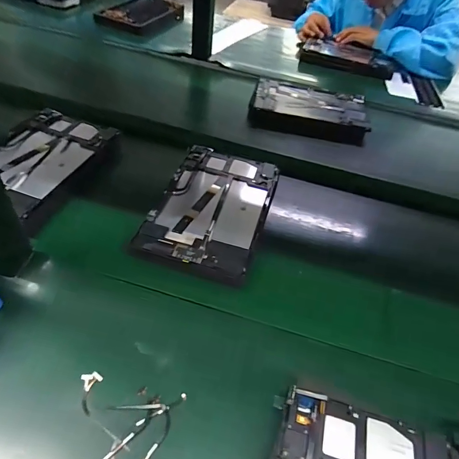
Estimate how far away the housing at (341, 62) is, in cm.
95.9
